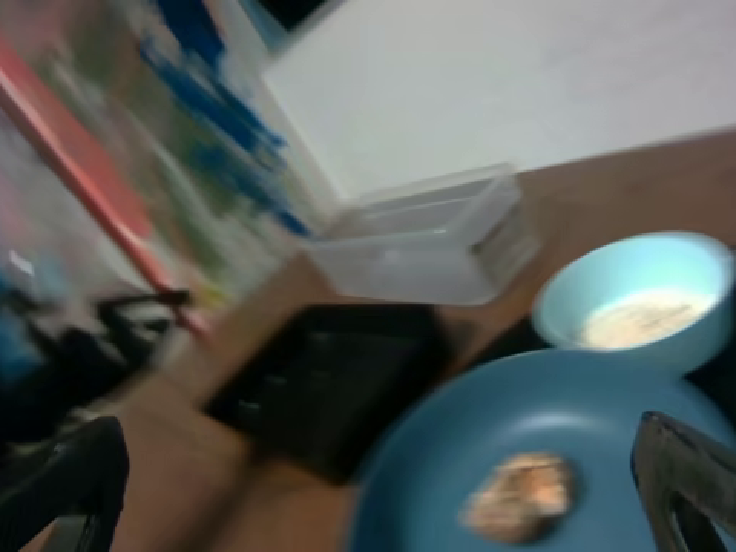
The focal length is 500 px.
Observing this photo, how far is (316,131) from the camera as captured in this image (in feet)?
3.44

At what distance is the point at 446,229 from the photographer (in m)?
0.45

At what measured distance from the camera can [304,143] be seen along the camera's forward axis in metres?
1.11

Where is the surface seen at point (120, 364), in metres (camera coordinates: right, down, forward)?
(-0.184, 0.066, 0.374)

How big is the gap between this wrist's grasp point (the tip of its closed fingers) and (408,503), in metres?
0.24

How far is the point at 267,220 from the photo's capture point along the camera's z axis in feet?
3.50

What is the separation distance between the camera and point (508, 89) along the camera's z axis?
2.229 ft

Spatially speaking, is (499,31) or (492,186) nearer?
(492,186)

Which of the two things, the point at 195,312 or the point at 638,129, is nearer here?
the point at 638,129

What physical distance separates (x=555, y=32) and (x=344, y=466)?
54.1 centimetres

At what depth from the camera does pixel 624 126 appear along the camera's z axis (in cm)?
60.1

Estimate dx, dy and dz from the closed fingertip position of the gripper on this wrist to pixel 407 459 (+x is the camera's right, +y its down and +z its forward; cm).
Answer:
(2.3, 8.4, 22.6)

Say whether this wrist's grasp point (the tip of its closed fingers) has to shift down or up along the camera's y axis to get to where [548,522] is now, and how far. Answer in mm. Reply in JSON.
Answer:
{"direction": "down", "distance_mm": 98}

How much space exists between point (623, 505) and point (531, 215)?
1.365 ft

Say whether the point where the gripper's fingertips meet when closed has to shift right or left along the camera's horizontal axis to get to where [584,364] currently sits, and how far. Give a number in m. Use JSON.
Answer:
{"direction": "right", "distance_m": 0.128}

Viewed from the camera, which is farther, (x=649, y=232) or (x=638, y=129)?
(x=638, y=129)

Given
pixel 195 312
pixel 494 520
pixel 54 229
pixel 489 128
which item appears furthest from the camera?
pixel 195 312

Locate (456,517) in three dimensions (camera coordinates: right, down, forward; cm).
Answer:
(5.4, 14.7, 30.1)

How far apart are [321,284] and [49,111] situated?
0.55 m

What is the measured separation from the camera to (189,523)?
469 millimetres

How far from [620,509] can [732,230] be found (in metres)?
0.26

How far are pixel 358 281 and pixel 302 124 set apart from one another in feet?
1.80

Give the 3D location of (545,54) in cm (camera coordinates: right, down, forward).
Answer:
(22.2, -27.8, 61.3)

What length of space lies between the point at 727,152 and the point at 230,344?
725mm

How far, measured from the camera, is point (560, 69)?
61.2 centimetres

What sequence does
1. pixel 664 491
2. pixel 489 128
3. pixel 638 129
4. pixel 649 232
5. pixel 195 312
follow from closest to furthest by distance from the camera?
1. pixel 664 491
2. pixel 649 232
3. pixel 638 129
4. pixel 489 128
5. pixel 195 312

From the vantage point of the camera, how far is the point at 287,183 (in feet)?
3.58
